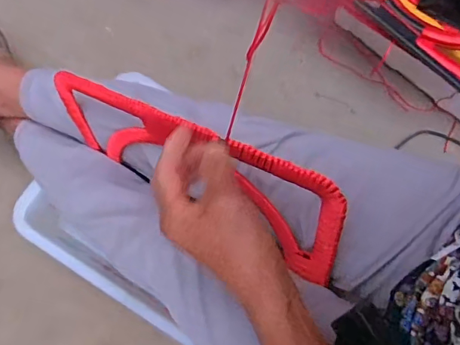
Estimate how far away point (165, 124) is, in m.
0.432
